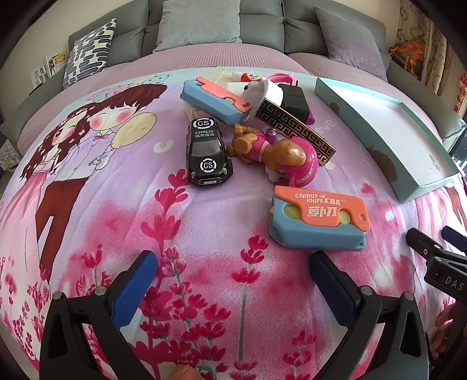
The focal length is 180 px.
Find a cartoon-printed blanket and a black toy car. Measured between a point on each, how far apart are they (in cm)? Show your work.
Cartoon-printed blanket: pixel (101, 190), depth ~ 13.1 cm
Black toy car: pixel (208, 162), depth ~ 12.5 cm
Gap across the image ~ 10.3 cm
Depth gap = 13.1 - 12.5 = 0.6 cm
Total distance = sqrt(gap across the image**2 + depth gap**2) = sqrt(10.3**2 + 0.6**2) = 10.3 cm
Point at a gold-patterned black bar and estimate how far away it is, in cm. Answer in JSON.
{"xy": [276, 117], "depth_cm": 13.6}
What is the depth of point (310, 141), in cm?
14.0
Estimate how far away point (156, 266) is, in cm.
9.7
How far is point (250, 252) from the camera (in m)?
0.105
